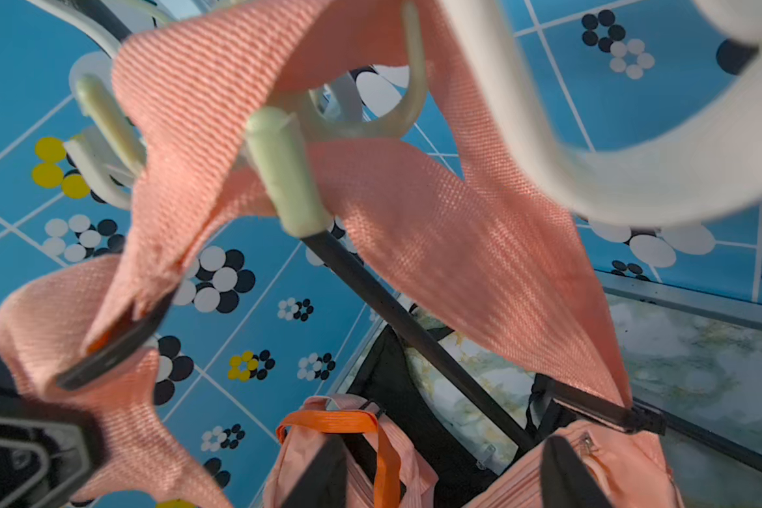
<question>Report the distance the salmon-pink woven strap at (124, 397) lies ahead of the fingertips along the gripper's heading. (in millimetres)</question>
<answer>approx. 30 mm</answer>
<question>Which way should I jog the tool to line it up with the salmon-pink woven strap at (124, 397), left or right?</question>
<answer>left</answer>
